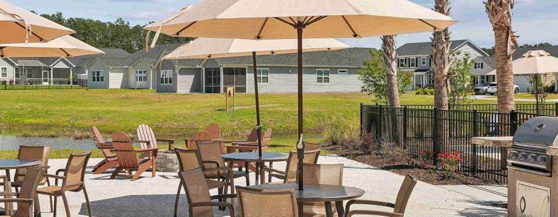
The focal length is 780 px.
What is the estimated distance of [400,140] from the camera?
18.7 metres

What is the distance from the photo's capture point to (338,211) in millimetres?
7100

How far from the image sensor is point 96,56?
7734 cm

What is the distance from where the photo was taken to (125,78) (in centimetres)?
7623

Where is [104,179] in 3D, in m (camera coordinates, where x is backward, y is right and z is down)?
(-14.25, -3.24, 1.30)

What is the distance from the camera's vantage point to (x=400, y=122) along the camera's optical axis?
18.7 metres

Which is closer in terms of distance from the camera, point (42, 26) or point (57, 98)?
point (42, 26)

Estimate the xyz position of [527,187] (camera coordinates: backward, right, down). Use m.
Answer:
(-8.63, 2.69, 0.86)

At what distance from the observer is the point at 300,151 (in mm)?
7090

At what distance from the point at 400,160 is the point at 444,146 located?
1.07m

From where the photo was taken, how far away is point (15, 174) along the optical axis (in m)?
10.1

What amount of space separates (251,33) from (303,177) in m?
2.21

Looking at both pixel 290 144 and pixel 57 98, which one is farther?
pixel 57 98

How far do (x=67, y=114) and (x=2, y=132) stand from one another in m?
8.97

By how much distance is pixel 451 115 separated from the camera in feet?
51.7

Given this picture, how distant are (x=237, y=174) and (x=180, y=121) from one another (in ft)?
84.9

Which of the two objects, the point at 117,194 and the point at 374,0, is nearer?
the point at 374,0

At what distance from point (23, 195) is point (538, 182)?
529 centimetres

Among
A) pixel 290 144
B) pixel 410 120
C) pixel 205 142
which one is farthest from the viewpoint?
pixel 290 144

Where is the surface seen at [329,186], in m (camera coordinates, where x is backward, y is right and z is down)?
(-7.27, 0.46, 0.72)

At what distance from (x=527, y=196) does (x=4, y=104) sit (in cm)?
4283

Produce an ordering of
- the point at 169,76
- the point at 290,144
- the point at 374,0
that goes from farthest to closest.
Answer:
the point at 169,76, the point at 290,144, the point at 374,0

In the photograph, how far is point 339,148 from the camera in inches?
831
